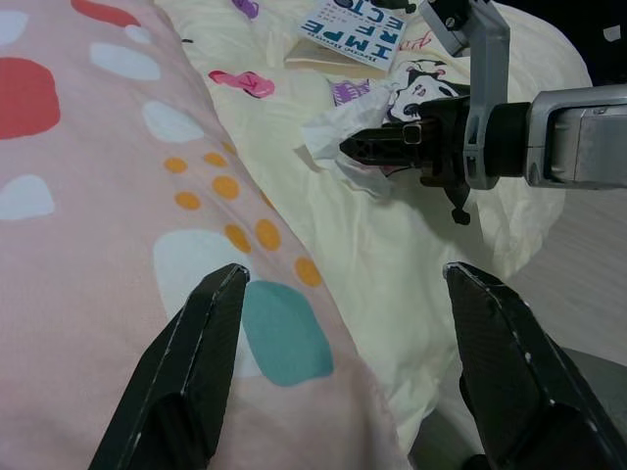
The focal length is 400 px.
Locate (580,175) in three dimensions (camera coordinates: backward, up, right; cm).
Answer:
(-22.3, 3.2, 14.8)

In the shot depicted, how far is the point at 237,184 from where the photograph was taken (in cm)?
22.4

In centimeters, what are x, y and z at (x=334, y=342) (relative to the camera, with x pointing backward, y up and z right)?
(-19.8, -5.4, 0.9)

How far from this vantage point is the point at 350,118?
36.5 cm

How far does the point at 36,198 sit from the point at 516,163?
0.260 metres

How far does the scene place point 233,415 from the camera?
0.155 metres

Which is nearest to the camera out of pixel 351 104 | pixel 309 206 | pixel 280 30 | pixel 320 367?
pixel 320 367

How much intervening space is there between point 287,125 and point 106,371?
0.285 m

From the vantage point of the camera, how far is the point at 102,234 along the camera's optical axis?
17.1 cm

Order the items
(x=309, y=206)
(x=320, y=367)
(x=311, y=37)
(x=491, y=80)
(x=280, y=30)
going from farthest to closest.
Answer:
1. (x=280, y=30)
2. (x=311, y=37)
3. (x=309, y=206)
4. (x=491, y=80)
5. (x=320, y=367)

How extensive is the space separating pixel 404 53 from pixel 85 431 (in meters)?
0.583

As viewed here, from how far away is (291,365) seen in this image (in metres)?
0.174

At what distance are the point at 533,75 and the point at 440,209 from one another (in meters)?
0.301

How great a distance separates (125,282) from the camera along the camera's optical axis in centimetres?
16.2

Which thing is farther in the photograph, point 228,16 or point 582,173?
point 228,16

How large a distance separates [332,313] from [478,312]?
0.418 feet

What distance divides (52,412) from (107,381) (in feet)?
0.060

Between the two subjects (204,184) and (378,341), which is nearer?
(204,184)

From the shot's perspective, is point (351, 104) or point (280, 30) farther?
point (280, 30)

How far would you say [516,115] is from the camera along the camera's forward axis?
243 mm

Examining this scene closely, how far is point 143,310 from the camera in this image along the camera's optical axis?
158 mm

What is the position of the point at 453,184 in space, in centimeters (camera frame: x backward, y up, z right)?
(-28.8, 3.5, 9.8)

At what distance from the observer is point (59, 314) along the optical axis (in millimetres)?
148
